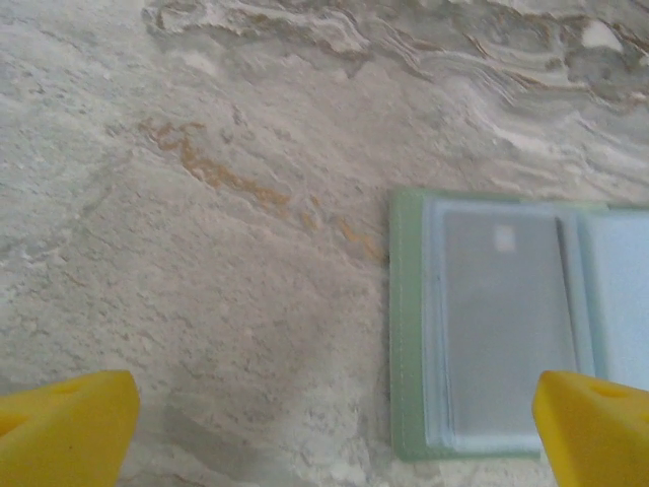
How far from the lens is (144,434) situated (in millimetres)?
142

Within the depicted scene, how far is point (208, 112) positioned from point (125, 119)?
0.035 m

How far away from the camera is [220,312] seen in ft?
0.507

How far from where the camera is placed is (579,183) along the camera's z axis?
0.183m

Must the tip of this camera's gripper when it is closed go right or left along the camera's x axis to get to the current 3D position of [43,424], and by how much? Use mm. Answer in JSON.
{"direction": "left", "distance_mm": 49}

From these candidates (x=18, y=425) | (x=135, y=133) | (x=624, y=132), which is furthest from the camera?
(x=624, y=132)

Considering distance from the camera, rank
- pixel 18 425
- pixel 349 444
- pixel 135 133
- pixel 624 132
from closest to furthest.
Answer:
pixel 18 425, pixel 349 444, pixel 135 133, pixel 624 132

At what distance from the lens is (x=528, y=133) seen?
0.186 metres

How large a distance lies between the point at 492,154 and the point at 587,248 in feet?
0.192

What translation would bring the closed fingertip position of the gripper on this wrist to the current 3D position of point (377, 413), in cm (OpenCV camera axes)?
(1.7, 3.0, 5.8)

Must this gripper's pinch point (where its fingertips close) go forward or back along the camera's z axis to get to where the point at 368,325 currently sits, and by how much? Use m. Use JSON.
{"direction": "forward", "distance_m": 0.066}

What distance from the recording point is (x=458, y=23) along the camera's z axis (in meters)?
0.197

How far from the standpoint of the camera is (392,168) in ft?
0.576

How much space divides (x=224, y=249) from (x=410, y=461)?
0.107 metres

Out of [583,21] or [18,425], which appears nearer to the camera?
[18,425]

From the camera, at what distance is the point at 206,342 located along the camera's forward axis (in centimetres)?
15.1

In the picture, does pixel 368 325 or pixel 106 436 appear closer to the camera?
pixel 106 436

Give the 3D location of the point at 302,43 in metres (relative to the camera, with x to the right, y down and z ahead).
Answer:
(-0.013, -0.094, 0.186)

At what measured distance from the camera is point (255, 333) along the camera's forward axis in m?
0.154

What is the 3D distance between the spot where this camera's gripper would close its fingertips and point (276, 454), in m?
0.070

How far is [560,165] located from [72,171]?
8.43 inches

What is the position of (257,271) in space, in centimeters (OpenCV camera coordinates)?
(-2.9, 1.1, 16.0)

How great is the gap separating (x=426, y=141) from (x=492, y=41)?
0.068 metres

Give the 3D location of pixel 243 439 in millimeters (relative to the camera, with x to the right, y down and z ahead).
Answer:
(-31, 72, 145)

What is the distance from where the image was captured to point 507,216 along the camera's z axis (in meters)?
0.174

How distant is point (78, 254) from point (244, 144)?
0.261ft

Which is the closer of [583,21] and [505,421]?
[505,421]
